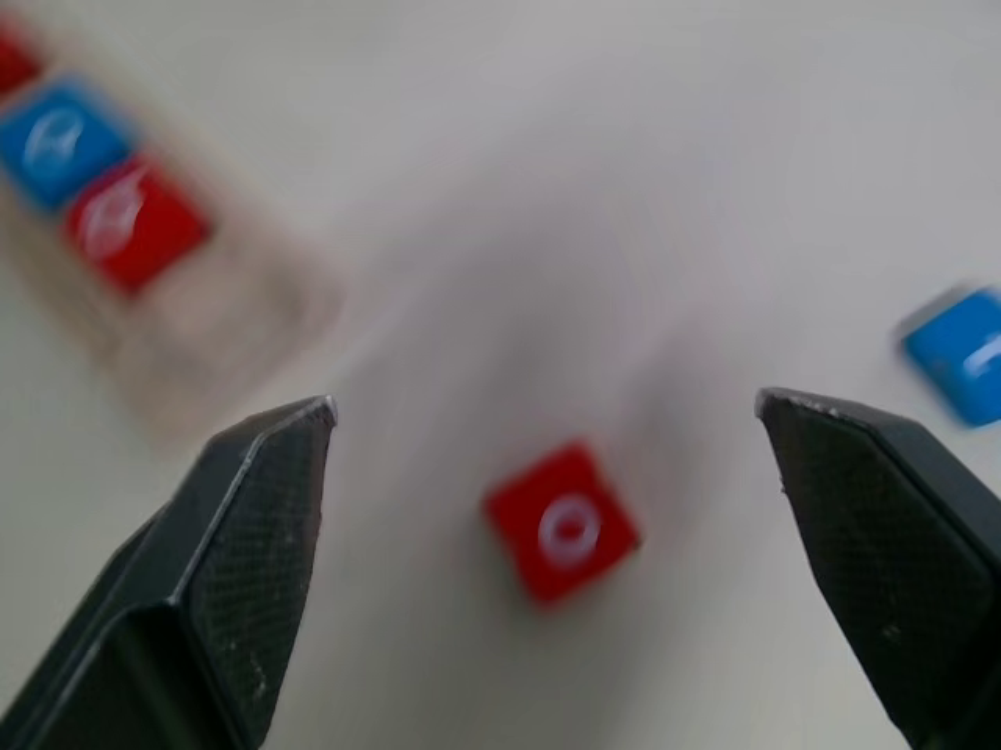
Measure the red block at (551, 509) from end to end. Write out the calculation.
Real span: about 2.9 cm
Endpoints: (527, 470), (593, 578)
Span in pixels = sqrt((593 - 527)^2 + (578 - 470)^2) = 127 px
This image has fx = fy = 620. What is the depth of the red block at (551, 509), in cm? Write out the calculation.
Distance from the camera = focal length * real span / span in pixels = 620 * 2.9 / 127 = 14.2 cm
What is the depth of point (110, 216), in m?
0.165
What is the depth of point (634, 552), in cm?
14.8
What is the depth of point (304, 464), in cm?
8.7
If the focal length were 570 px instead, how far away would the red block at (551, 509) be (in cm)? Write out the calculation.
Distance from the camera = focal length * real span / span in pixels = 570 * 2.9 / 127 = 13.0 cm
